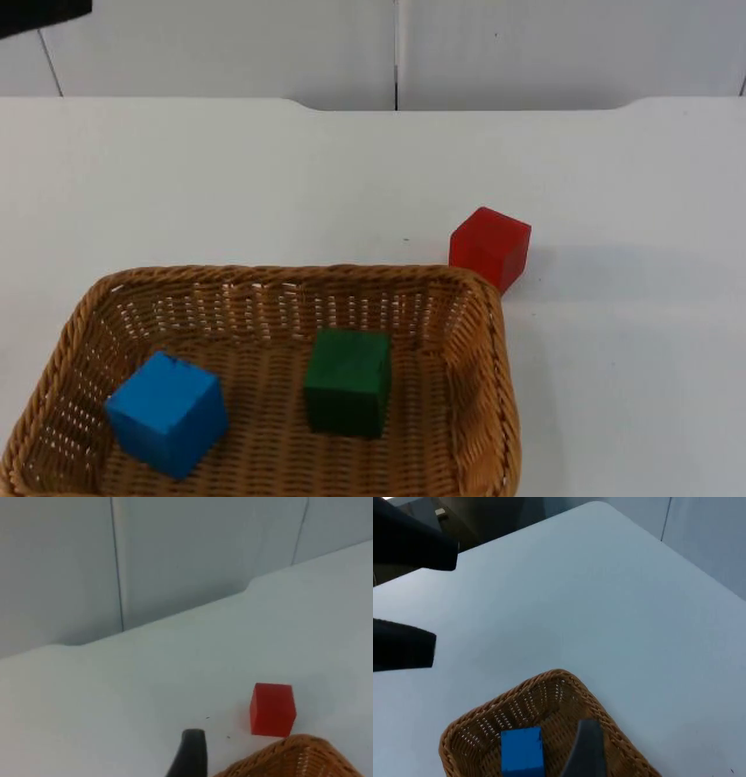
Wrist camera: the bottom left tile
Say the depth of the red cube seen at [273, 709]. 49.7 cm.
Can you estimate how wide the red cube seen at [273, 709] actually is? 6.4 cm.
